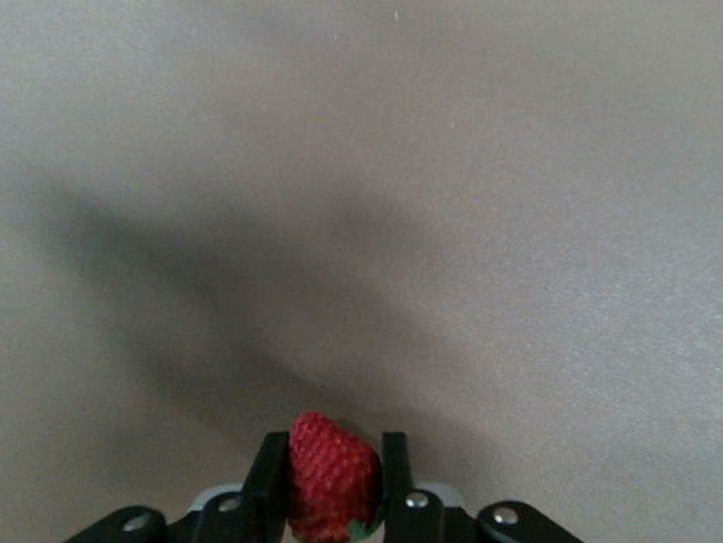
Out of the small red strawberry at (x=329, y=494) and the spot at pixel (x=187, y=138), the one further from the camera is the spot at pixel (x=187, y=138).
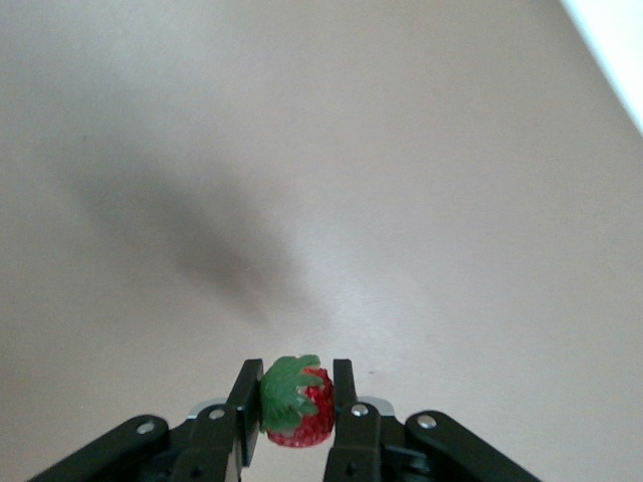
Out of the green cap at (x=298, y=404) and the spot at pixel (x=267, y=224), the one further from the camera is the spot at pixel (x=267, y=224).
